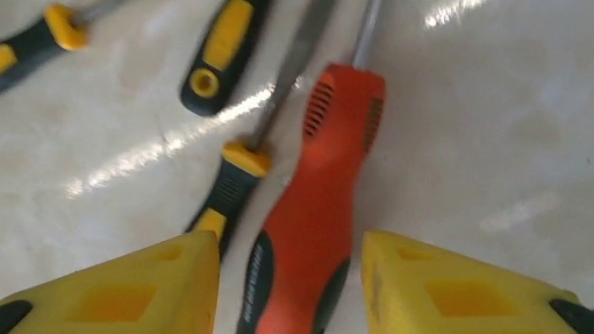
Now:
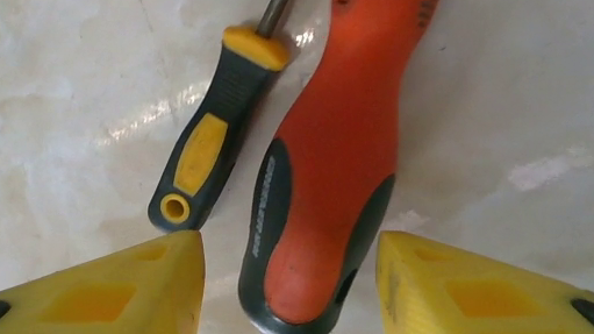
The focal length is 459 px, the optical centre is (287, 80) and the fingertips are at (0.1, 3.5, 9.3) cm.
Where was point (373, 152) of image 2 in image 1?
[333, 243]
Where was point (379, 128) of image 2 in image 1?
[337, 225]
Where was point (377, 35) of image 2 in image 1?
[334, 158]
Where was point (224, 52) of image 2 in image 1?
[223, 163]
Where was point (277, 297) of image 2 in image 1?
out of view
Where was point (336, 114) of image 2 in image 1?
[306, 215]
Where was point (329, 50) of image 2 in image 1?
[301, 168]
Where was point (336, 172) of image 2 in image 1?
[306, 258]
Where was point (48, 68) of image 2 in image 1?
[78, 166]
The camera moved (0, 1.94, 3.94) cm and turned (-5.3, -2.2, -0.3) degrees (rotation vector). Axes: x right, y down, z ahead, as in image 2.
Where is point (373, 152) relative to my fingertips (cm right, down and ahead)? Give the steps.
Match in image 1: (333, 243)
Lens distortion: small
Without the rotation = (333, 243) rotated by (5.3, 2.2, 0.3) degrees = (349, 197)
Parallax in y = 197 - 152 = 45 px
Pixels from centre = 197 - 80 = 117 px
Depth = (focal length * move down - pixels from centre * move ahead) / parallax = (459 * 1.94 - 117 * 3.94) / 45 = (890.46 - 460.98) / 45 = 429.48 / 45 = 9.5 cm
Right of the camera = (x - centre x) * depth / focal length = (373 - 287) * 9.5 / 459 = 1.8 cm
Down from the camera = (y - centre y) * depth / focal length = (152 - 80) * 9.5 / 459 = 1.5 cm
Offset = (right, down, depth) - fingertips = (1.8, 1.5, 9.5) - (0.1, 3.5, 9.3) = (1.7, -2.0, 0.2) cm
Between the fingers? maybe
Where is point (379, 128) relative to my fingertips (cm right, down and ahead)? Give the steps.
Match in image 1: (337, 225)
Lens distortion: small
Without the rotation = (337, 225) rotated by (5.3, 2.2, 0.3) degrees = (353, 180)
Parallax in y = 180 - 128 = 52 px
Pixels from centre = 180 - 80 = 100 px
Depth = (focal length * move down - pixels from centre * move ahead) / parallax = (459 * 1.94 - 100 * 3.94) / 52 = (890.46 - 394) / 52 = 496.46 / 52 = 9.5 cm
Right of the camera = (x - centre x) * depth / focal length = (379 - 287) * 9.5 / 459 = 1.9 cm
Down from the camera = (y - centre y) * depth / focal length = (128 - 80) * 9.5 / 459 = 1.0 cm
Offset = (right, down, depth) - fingertips = (1.9, 1.0, 9.5) - (0.1, 3.5, 9.3) = (1.8, -2.5, 0.2) cm
Between the fingers? no
